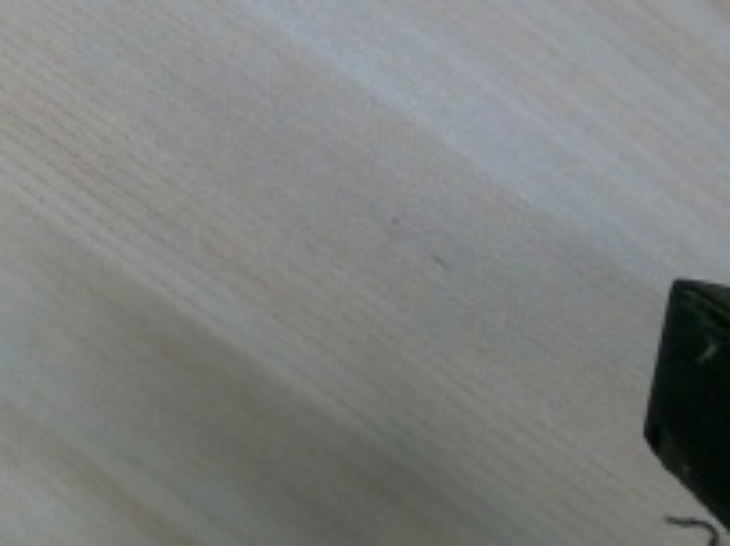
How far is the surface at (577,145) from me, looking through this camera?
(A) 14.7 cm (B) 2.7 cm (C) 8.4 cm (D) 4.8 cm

A

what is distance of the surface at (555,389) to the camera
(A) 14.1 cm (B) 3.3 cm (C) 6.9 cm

A

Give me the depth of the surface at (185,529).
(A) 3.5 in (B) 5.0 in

B

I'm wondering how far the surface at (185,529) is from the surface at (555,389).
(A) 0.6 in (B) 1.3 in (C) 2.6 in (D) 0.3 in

C

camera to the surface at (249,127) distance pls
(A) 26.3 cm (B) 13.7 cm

B

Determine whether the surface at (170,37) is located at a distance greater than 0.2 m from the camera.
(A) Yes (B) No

B

